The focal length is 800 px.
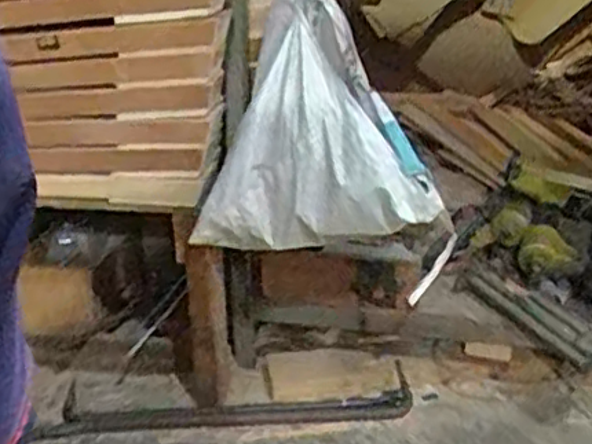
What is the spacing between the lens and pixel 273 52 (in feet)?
3.453

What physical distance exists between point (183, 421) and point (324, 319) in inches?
10.01

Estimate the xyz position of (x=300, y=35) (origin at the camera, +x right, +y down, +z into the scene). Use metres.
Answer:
(0.006, -0.239, 1.024)

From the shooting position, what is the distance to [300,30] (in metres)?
1.023

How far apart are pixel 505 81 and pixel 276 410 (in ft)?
5.498

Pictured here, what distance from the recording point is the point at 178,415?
1.161m

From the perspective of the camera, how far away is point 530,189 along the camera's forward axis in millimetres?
1345

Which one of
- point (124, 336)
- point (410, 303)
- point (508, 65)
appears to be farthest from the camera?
point (508, 65)

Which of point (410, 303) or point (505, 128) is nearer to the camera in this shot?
point (410, 303)

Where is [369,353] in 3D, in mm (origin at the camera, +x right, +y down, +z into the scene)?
(115, 206, 1232)

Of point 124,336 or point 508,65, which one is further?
point 508,65

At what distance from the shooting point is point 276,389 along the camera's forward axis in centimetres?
117.6

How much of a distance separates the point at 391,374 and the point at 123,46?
605 millimetres

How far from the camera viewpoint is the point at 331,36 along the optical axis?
1.087 meters

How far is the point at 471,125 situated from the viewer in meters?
1.784

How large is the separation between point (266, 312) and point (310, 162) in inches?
11.42

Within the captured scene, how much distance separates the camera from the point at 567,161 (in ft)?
5.459

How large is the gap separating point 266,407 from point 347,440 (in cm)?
13.5

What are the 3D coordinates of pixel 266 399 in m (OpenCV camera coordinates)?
(-0.043, 0.262, 1.172)

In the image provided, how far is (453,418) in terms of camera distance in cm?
114.5

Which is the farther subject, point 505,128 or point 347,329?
point 505,128

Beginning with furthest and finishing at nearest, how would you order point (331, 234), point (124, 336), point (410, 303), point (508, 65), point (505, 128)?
point (508, 65), point (505, 128), point (124, 336), point (410, 303), point (331, 234)

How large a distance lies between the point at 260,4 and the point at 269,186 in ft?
0.904
